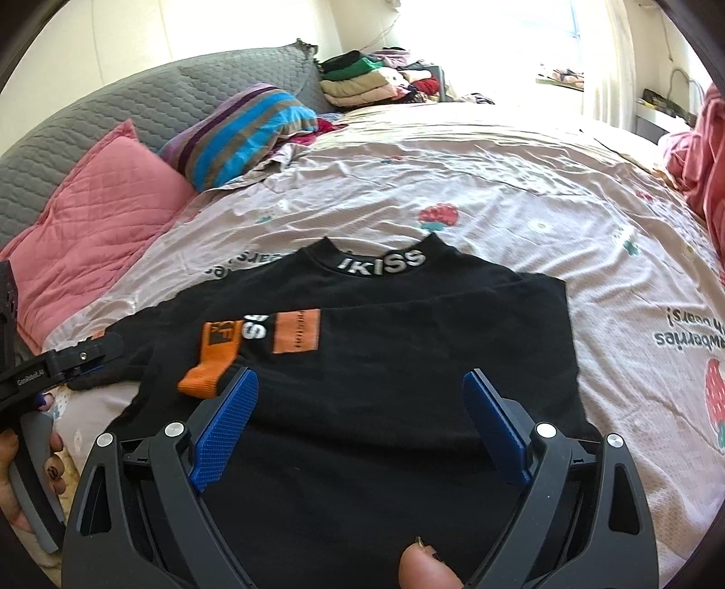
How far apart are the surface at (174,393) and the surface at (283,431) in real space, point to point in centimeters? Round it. 12
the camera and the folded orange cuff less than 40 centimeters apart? Yes
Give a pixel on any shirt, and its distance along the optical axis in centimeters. (408,325), 23 centimeters
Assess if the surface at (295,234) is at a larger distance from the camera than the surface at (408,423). Yes
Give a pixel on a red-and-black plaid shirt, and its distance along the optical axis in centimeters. Not in the image
